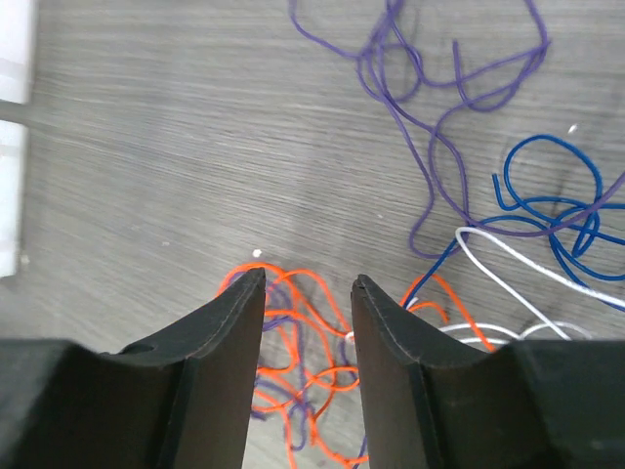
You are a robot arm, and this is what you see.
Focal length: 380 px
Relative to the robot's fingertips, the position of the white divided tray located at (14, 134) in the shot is higher.
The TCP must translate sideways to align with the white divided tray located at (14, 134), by 26.9 cm left.
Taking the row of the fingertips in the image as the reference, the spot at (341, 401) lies below it.
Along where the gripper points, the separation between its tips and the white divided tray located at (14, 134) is 20.5 cm.
